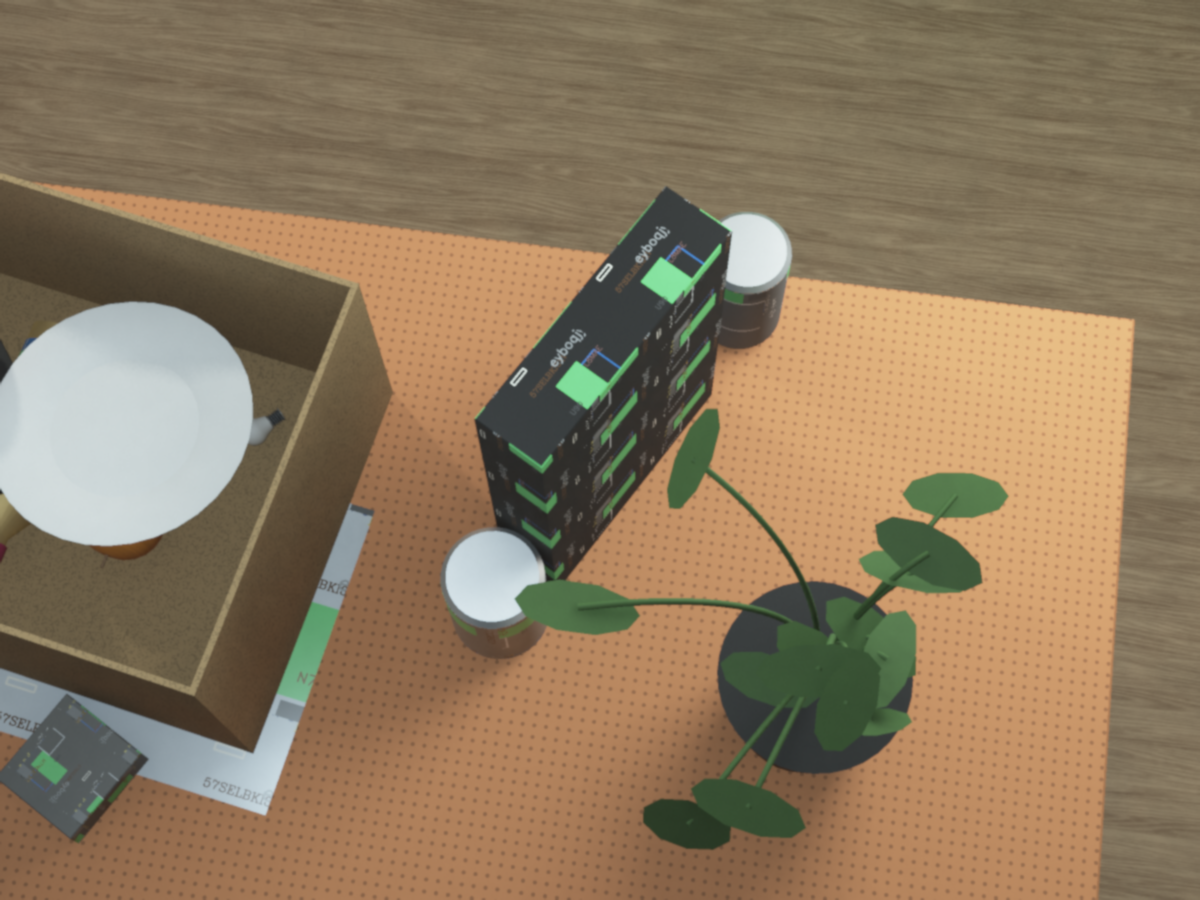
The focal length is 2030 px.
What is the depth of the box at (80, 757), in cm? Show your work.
Actual span ~ 7.7 cm
Edges: (36, 811), (106, 726)
Apparent span = sqrt((106 - 36)**2 + (811 - 726)**2) = 110 px
Depth = focal length * actual span / apparent span = 2030 * 7.7 / 110 = 142.1 cm
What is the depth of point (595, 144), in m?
2.584
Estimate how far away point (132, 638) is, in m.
1.531
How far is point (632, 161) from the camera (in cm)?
257.6
